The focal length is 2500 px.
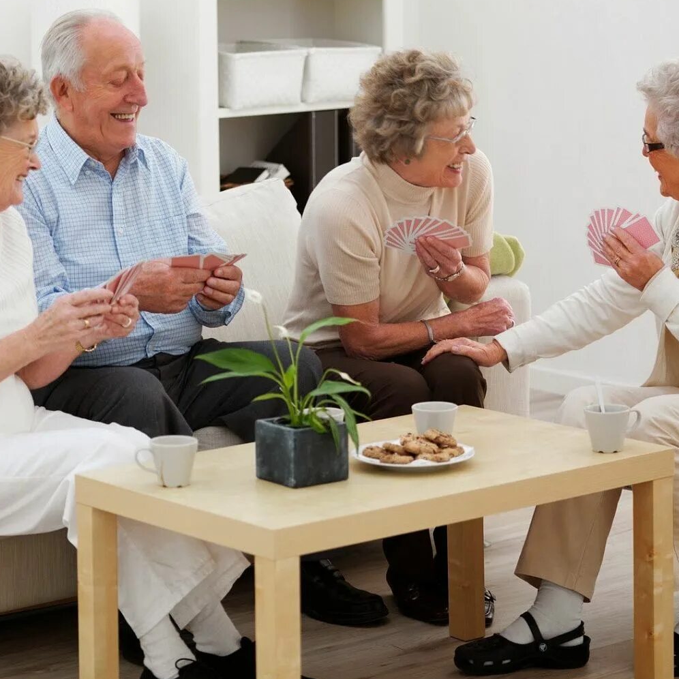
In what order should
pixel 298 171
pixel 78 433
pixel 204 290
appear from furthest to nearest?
pixel 298 171 > pixel 204 290 > pixel 78 433

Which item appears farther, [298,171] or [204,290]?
[298,171]

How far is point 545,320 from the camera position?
545 cm

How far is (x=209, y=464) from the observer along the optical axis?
4.26 m

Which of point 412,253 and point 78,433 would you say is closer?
point 78,433

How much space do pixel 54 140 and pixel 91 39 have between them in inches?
9.2

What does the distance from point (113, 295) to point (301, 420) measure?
779 mm

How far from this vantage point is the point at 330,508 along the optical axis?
12.4 feet

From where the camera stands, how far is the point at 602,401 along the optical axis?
4.60 m

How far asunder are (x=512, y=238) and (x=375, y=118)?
4.02ft

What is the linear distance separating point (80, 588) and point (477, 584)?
3.73 ft

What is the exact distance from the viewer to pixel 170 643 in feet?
14.2

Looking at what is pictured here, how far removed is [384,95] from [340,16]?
411 cm

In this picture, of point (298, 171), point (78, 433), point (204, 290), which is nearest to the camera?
point (78, 433)

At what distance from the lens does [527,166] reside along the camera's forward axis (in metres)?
9.25

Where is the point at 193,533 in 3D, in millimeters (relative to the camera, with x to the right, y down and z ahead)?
(-221, 295, 3813)

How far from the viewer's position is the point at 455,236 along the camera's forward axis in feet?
18.4

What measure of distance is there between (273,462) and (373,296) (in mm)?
1650

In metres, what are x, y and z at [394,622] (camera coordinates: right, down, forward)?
(0.12, 0.60, 5.33)

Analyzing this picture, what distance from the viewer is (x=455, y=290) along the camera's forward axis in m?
5.88

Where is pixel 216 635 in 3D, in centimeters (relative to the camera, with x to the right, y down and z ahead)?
(-22, 53, 448)

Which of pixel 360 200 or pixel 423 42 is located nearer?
pixel 360 200

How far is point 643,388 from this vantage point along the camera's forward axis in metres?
5.28
